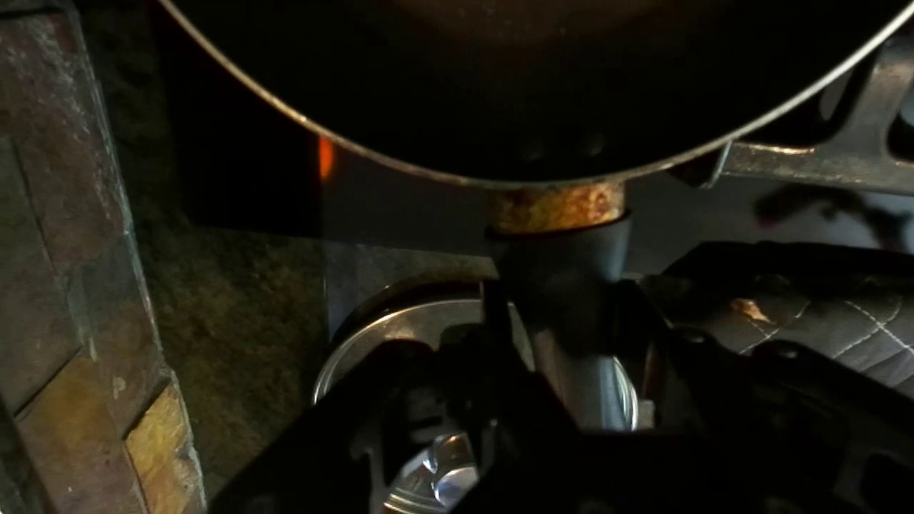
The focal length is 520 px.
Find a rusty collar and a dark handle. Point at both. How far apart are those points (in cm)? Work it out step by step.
Rusty collar: pixel (563, 208), depth ≈ 13.8 cm
Dark handle: pixel (570, 263), depth ≈ 14.4 cm
Gap across the image ≈ 1.5 cm
Depth gap = 14.4 − 13.8 = 0.6 cm
Total distance = √(gap across the image² + depth gap²) = √(1.5² + 0.6²) = 1.6 cm
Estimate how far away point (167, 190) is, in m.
0.251
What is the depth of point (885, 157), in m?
0.202
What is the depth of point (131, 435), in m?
0.277
